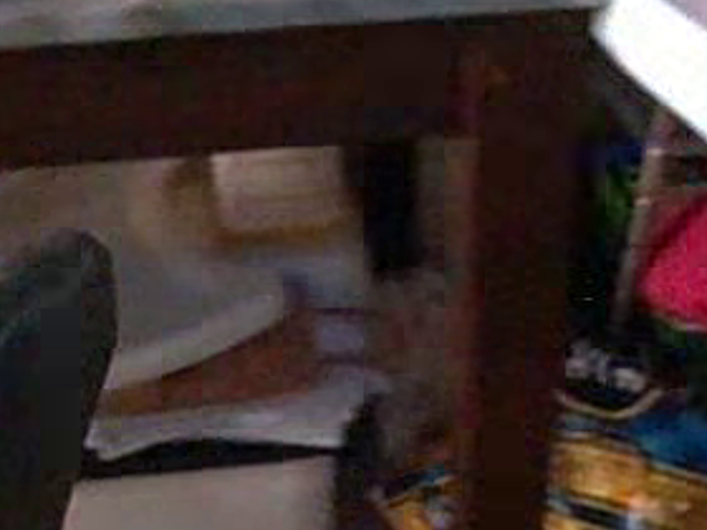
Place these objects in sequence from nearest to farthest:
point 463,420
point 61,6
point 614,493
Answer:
point 61,6 → point 463,420 → point 614,493

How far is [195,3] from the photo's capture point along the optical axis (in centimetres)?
50.3

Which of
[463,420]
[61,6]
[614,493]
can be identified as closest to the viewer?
[61,6]

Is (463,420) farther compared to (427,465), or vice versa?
(427,465)

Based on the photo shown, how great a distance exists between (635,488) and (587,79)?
1.880 feet

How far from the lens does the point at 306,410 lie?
91.1 cm

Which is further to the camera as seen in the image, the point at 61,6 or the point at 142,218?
the point at 142,218

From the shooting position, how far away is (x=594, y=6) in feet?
1.669

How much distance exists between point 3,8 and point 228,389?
48.5cm

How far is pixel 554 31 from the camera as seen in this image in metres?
0.516

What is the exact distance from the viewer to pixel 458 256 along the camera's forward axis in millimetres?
620

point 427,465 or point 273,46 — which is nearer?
point 273,46

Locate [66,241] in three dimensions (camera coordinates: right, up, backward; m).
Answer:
(-0.026, 0.002, -0.096)

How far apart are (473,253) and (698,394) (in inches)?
21.91

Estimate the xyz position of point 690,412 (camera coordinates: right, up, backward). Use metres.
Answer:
(0.344, -0.150, -1.041)

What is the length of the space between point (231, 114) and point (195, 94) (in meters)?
0.022

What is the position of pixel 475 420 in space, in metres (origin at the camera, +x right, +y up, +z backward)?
(0.081, -0.100, -0.669)

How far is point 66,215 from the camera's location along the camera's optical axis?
3.532ft

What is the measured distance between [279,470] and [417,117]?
0.475m

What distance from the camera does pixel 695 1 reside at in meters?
0.468

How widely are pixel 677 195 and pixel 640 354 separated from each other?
0.184 meters

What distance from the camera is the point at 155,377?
0.927m

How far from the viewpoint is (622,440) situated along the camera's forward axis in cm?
101.9
